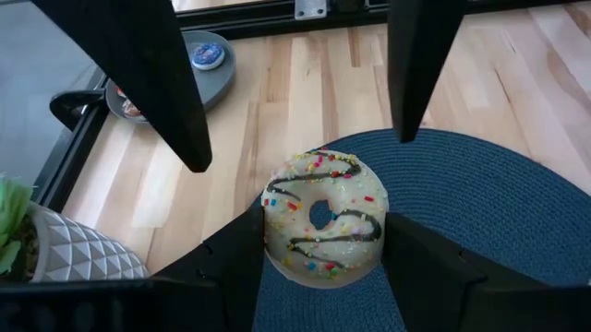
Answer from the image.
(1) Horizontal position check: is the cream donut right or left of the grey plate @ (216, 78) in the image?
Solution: right
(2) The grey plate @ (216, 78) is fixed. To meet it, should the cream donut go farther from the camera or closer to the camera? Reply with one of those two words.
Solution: farther
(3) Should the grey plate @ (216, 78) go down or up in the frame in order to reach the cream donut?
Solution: down
